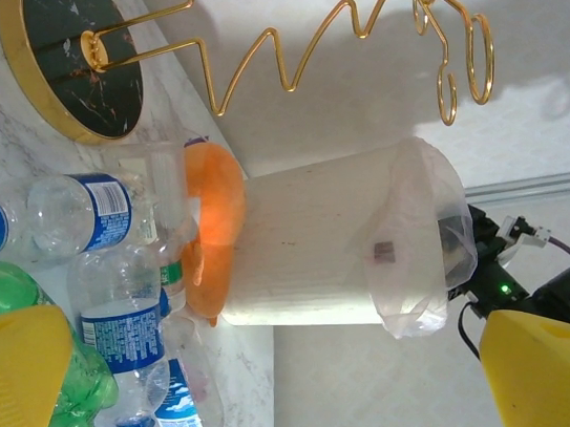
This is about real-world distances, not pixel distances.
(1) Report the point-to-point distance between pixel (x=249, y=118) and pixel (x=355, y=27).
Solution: ~403mm.
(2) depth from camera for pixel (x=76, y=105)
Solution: ~310mm.
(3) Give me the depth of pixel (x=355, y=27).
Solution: ~297mm.
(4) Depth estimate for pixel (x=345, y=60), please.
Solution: ~581mm.
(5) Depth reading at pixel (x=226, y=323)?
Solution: ~598mm.
